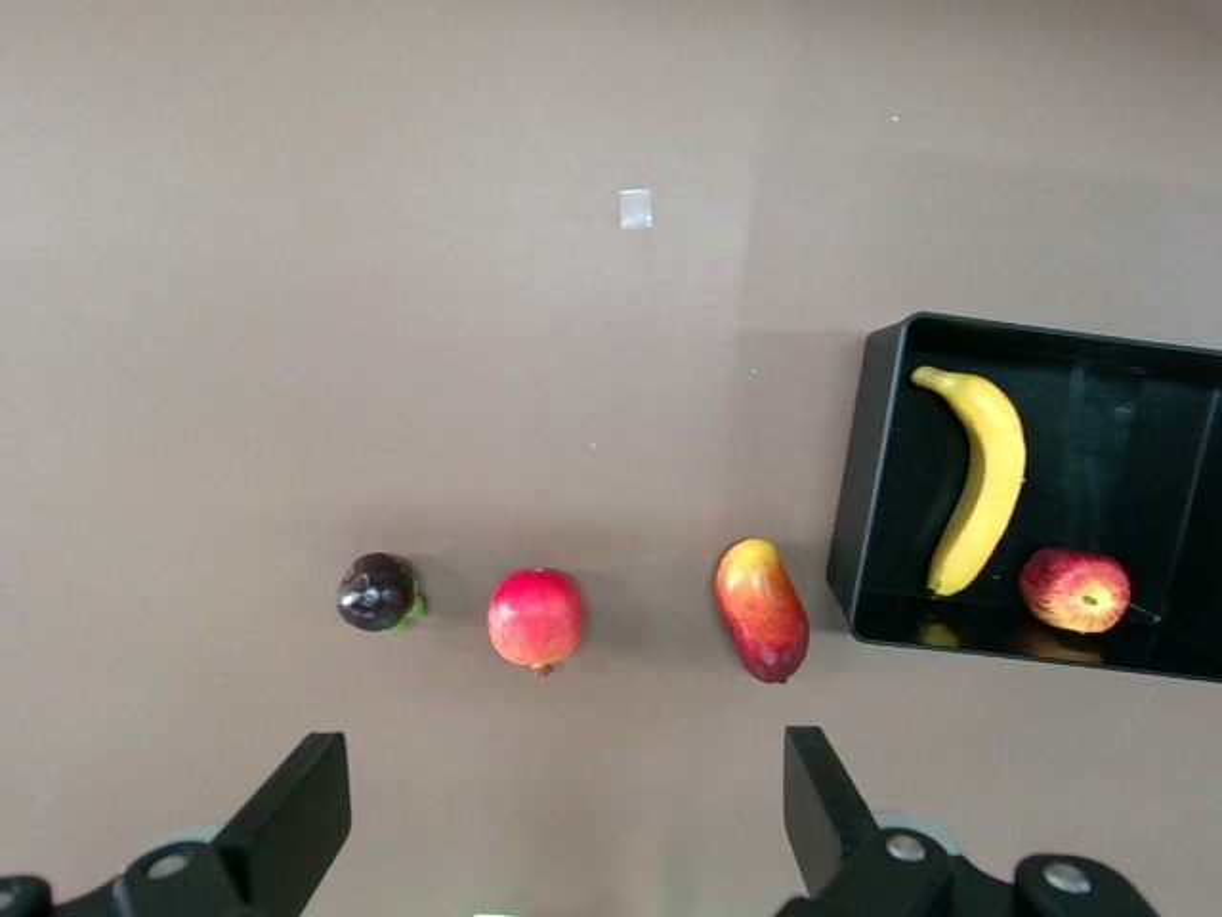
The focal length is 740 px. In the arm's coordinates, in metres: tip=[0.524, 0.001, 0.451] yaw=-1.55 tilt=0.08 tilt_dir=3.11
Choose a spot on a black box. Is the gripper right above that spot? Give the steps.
Black box: pixel (869, 480)
Where the gripper would land: (607, 451)
Offset right in the picture ~ 0.194 m
Offset up in the picture ~ -0.014 m
Picture right, in the arm's axes = (cos(yaw), sin(yaw)) = (cos(-1.55), sin(-1.55)) = (0.021, -1.000)
Picture up, in the arm's axes = (-sin(yaw), cos(yaw)) = (1.000, 0.021)
Move = offset right * picture right + offset up * picture up = 0.194 * (0.021, -1.000) + (-0.014) * (1.000, 0.021) = (-0.010, -0.194) m
Goal = tip + move = (0.524, 0.001) + (-0.010, -0.194) = (0.514, -0.193) m
Distance to move = sqrt((-0.010)**2 + (-0.194)**2) = 0.194 m
Lined up (within 0.02 m)? 0.194 >= 0.02, so no
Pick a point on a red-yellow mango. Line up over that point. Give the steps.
Red-yellow mango: pixel (760, 606)
Where the gripper would land: (607, 451)
Offset right in the picture ~ 0.120 m
Offset up in the picture ~ -0.118 m
Picture right, in the arm's axes = (cos(yaw), sin(yaw)) = (cos(-1.55), sin(-1.55)) = (0.021, -1.000)
Picture up, in the arm's axes = (-sin(yaw), cos(yaw)) = (1.000, 0.021)
Move = offset right * picture right + offset up * picture up = 0.120 * (0.021, -1.000) + (-0.118) * (1.000, 0.021) = (-0.115, -0.122) m
Goal = tip + move = (0.524, 0.001) + (-0.115, -0.122) = (0.409, -0.121) m
Distance to move = sqrt((-0.115)**2 + (-0.122)**2) = 0.168 m
Lined up before the move (within 0.02 m)? 0.168 >= 0.02, so no
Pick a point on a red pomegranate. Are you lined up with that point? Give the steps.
Red pomegranate: pixel (533, 618)
Where the gripper would land: (607, 451)
Offset right in the picture ~ -0.059 m
Offset up in the picture ~ -0.120 m
Picture right, in the arm's axes = (cos(yaw), sin(yaw)) = (cos(-1.55), sin(-1.55)) = (0.021, -1.000)
Picture up, in the arm's axes = (-sin(yaw), cos(yaw)) = (1.000, 0.021)
Move = offset right * picture right + offset up * picture up = -0.059 * (0.021, -1.000) + (-0.120) * (1.000, 0.021) = (-0.121, 0.056) m
Goal = tip + move = (0.524, 0.001) + (-0.121, 0.056) = (0.403, 0.057) m
Distance to move = sqrt((-0.121)**2 + 0.056**2) = 0.133 m
Lined up (within 0.02 m)? 0.133 >= 0.02, so no
